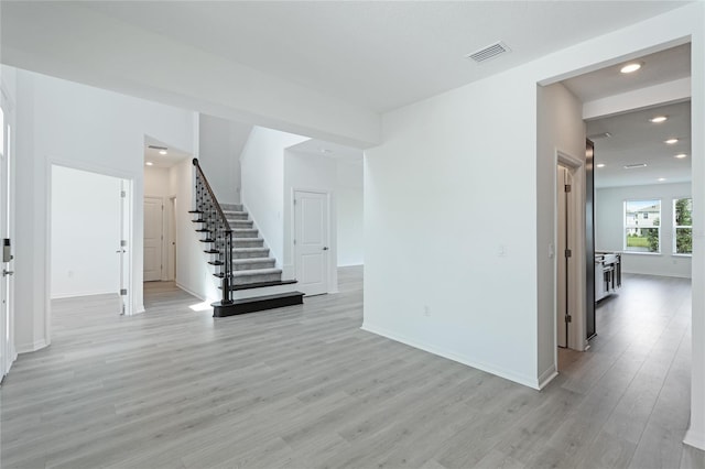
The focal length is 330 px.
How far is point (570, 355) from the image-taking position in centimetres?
359

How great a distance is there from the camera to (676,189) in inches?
371

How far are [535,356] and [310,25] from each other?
3.19 metres

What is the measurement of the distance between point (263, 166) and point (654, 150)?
7.39 metres

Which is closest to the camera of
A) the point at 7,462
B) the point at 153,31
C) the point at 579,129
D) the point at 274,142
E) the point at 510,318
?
the point at 7,462

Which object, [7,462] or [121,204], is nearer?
[7,462]

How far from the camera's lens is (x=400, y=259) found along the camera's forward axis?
160 inches

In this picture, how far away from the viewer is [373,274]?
4.41m

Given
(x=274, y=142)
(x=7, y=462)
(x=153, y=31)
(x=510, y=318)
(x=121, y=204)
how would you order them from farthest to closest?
(x=274, y=142) > (x=121, y=204) > (x=510, y=318) > (x=153, y=31) > (x=7, y=462)

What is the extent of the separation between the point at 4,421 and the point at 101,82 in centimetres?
249

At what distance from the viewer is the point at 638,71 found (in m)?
3.01

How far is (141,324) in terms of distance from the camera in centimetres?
466

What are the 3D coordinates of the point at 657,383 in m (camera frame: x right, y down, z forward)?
(2.65, 1.30, 2.88)

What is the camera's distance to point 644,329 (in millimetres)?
4473

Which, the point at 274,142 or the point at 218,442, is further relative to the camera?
the point at 274,142

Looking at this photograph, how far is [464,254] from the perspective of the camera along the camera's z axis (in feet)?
11.0

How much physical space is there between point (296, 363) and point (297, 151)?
14.6 feet

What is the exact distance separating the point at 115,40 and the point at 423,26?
2.19 metres

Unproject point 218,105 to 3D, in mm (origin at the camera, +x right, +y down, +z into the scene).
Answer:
(-1147, -1109, 2838)

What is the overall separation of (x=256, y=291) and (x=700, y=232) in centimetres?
552

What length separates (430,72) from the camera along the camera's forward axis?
3082 mm

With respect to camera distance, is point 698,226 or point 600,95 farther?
point 600,95

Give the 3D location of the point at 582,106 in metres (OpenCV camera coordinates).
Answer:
(2.57, -1.43, 3.70)
